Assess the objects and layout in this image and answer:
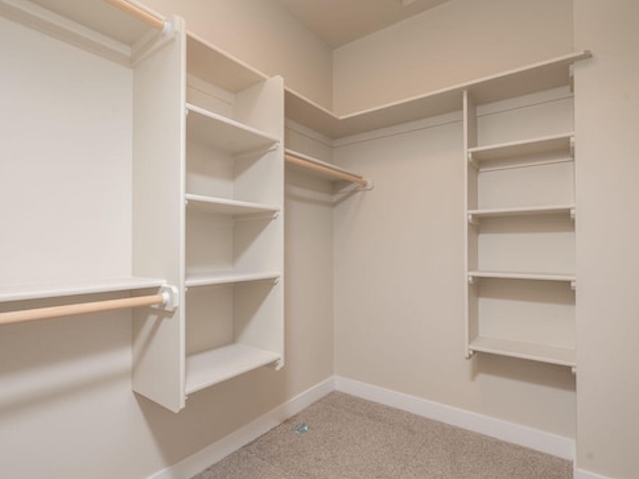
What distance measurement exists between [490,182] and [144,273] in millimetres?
2016

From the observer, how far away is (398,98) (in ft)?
8.48

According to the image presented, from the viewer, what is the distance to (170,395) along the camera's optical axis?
56.1 inches

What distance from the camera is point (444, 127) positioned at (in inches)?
92.6

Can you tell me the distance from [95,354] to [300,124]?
1864 millimetres

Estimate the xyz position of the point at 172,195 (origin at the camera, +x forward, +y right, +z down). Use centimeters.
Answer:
(141, -59, -17)

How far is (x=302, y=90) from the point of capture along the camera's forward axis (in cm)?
260

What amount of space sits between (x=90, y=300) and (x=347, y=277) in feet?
5.88

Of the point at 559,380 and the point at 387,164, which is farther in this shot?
the point at 387,164

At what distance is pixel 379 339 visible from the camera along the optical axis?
2.65 m

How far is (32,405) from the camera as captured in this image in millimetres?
1340

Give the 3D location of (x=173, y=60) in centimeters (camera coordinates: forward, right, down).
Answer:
(143, -59, -73)

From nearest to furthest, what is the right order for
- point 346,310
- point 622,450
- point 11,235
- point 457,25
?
1. point 11,235
2. point 622,450
3. point 457,25
4. point 346,310

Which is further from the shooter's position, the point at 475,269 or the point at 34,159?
the point at 475,269

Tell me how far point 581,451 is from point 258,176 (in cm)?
216

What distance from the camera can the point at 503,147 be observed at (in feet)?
6.12

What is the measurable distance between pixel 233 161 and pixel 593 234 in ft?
6.33

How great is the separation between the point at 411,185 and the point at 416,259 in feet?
1.76

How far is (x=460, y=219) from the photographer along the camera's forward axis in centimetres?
227

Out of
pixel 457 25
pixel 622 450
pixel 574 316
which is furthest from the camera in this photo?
pixel 457 25

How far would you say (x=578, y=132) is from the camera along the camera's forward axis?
5.51 feet

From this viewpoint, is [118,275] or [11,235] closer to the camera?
[11,235]

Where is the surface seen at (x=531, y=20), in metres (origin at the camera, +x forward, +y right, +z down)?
(2.03, 1.27, -1.31)
